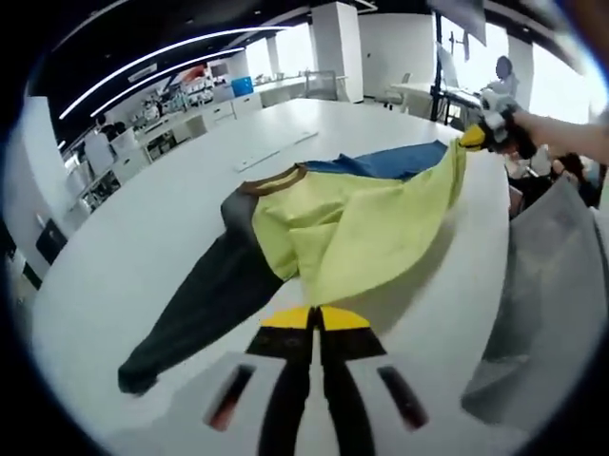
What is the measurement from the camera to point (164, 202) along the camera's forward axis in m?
0.421

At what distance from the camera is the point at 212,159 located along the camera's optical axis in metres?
0.555

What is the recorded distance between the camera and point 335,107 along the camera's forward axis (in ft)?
2.734

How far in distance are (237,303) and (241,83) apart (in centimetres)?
278.1

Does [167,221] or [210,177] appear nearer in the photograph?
[167,221]

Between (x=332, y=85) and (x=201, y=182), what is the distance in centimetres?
278.6

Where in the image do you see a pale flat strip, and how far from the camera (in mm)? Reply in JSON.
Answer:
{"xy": [276, 152], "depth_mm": 518}

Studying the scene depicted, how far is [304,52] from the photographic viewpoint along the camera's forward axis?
3890mm

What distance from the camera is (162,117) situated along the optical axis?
3624 mm

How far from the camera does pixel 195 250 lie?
0.975 ft

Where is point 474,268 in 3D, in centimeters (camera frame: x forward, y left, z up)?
(22.0, -23.6, -6.6)

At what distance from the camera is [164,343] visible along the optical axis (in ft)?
0.588

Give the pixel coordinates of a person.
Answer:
(501, 71)

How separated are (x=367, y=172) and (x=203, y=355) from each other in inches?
16.45

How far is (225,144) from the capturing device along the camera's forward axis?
63.2 centimetres

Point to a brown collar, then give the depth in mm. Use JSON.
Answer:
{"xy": [271, 179], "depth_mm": 401}

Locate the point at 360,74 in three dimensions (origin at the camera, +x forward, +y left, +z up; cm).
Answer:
(369.2, -110.2, 350.8)

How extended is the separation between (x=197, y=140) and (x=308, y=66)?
5.043 metres

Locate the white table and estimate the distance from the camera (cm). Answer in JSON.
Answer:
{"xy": [144, 228], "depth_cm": 35.7}

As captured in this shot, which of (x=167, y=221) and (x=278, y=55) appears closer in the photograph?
(x=167, y=221)

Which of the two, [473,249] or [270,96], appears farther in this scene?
[270,96]
